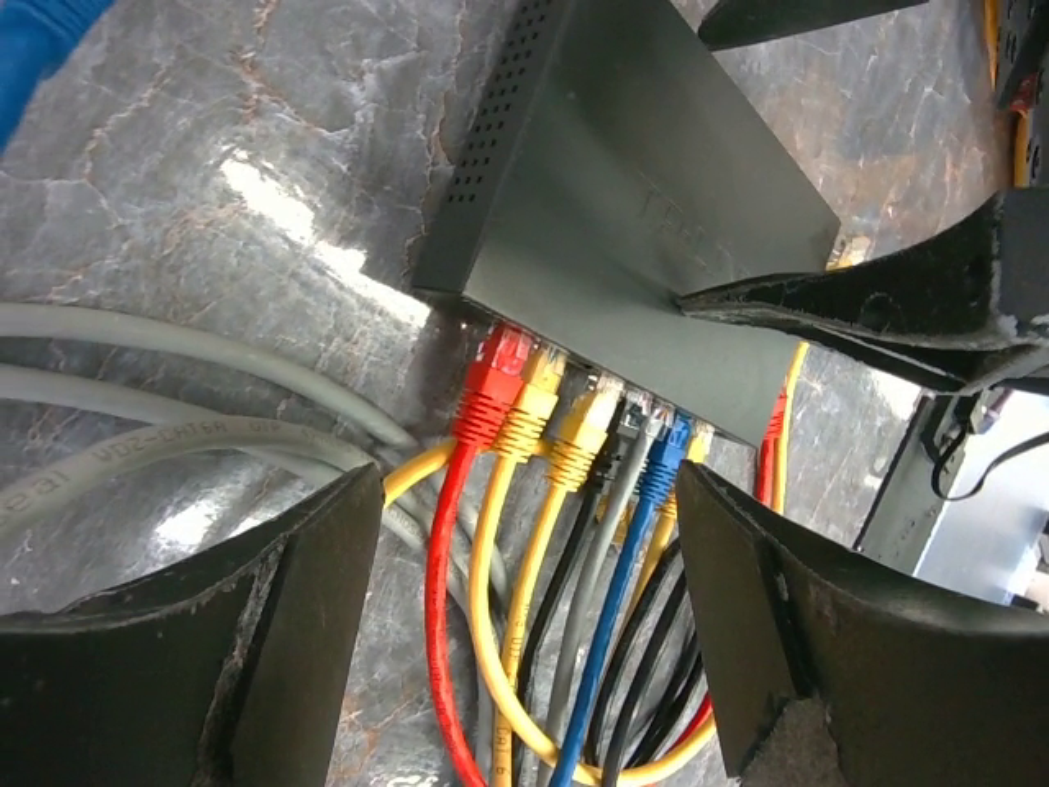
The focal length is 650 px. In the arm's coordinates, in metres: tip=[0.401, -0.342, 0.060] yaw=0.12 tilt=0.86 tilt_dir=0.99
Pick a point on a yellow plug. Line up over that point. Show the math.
Yellow plug: at (544, 368)
Going straight down, the gripper lands at: (448, 437)
Error right in the image: about 0.028 m
Error up in the image: about 0.017 m
Image right, in the arm's axes = (cos(yaw), sin(yaw)) = (cos(0.12), sin(0.12)) = (0.993, 0.120)
Image up, in the arm's axes = (-sin(yaw), cos(yaw)) = (-0.120, 0.993)
Move = error right * image right + error up * image up = 0.028 * (0.993, 0.120) + 0.017 * (-0.120, 0.993) = (0.026, 0.020) m
Goal = tip + move = (0.401, -0.342) + (0.026, 0.020) = (0.427, -0.322) m
Length of the move = sqrt(0.026^2 + 0.020^2) = 0.033 m
Lined up to begin with (within 0.02 m)? 0.033 >= 0.02, so no
